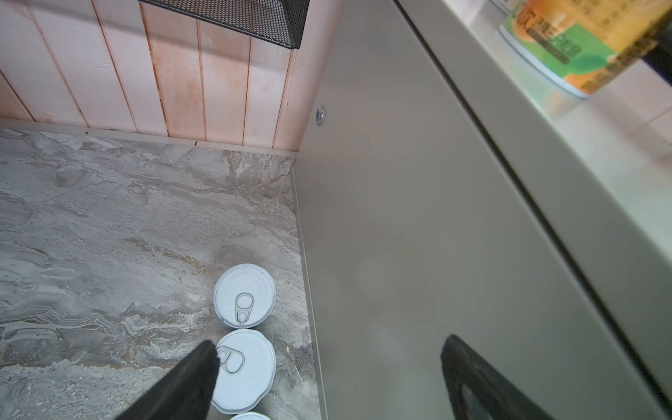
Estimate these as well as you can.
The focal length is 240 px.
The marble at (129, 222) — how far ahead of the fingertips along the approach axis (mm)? 248 mm
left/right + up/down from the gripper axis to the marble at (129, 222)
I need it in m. left by 0.290 m, down by 0.074 m
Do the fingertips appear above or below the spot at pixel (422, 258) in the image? below
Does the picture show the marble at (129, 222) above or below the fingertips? above
